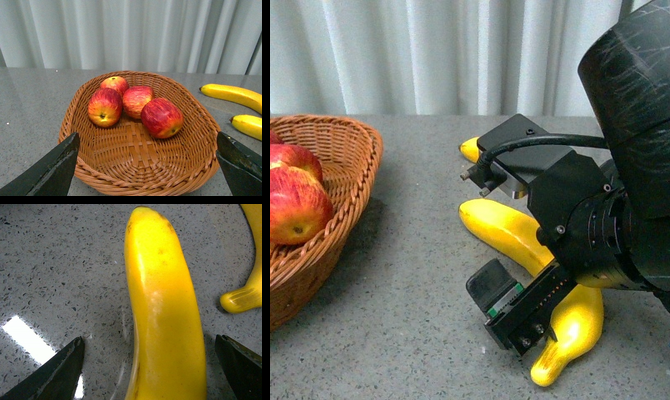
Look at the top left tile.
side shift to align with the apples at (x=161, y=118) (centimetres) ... 4 right
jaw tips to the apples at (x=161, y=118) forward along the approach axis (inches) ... 5
